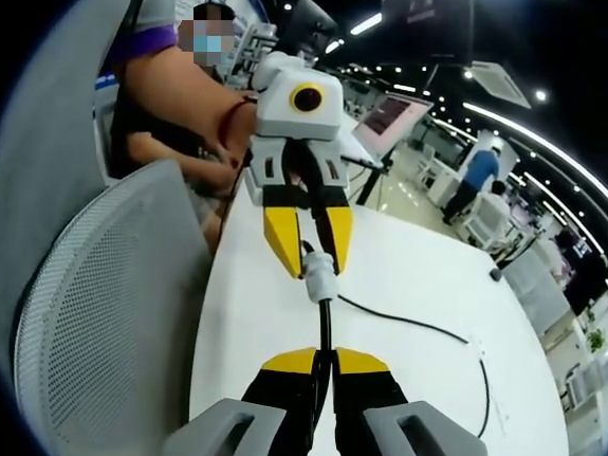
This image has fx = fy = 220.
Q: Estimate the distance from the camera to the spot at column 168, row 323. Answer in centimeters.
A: around 22.6cm
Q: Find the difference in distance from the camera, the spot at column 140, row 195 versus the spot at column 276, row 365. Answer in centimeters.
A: around 12.7cm
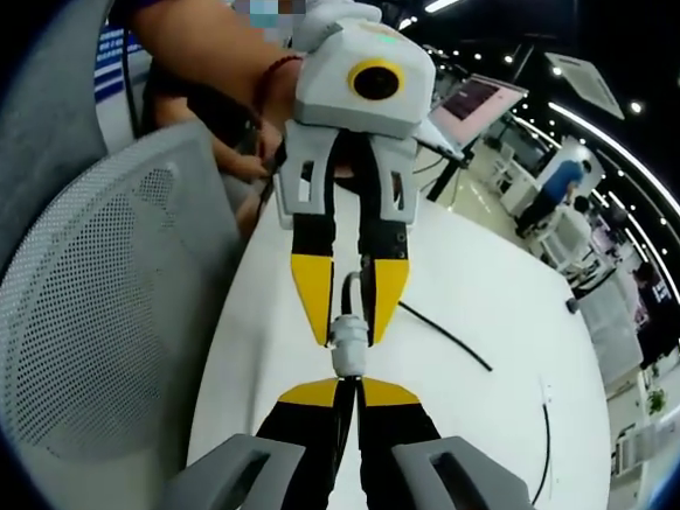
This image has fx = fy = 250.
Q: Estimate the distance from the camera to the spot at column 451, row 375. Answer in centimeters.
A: around 29.0cm
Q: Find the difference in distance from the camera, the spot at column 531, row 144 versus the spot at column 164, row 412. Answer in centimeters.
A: around 387.0cm
